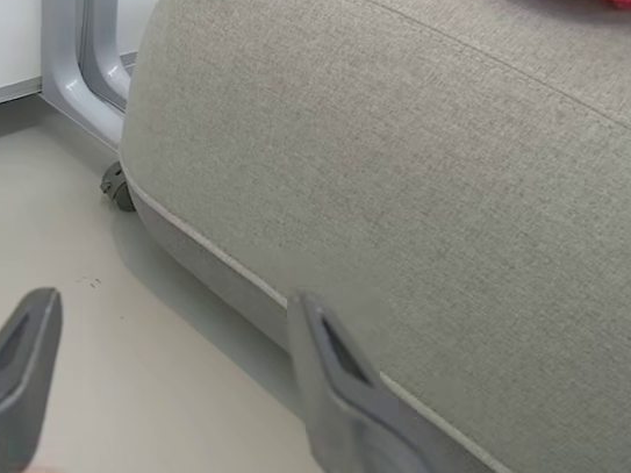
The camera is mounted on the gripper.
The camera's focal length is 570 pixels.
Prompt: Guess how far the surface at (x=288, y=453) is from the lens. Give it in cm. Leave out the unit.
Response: 48.6

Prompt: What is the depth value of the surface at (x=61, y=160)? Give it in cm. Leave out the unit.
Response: 65.7

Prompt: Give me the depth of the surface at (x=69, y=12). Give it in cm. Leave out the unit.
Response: 61.1

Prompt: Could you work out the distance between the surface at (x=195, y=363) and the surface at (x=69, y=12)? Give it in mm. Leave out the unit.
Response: 422

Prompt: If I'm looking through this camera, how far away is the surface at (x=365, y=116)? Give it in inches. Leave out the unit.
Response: 14.5

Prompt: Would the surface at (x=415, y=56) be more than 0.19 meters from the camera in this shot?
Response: Yes.

